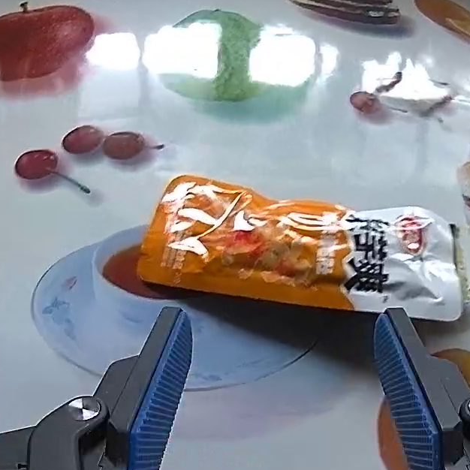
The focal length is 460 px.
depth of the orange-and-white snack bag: 17 cm
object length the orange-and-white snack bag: 12 cm
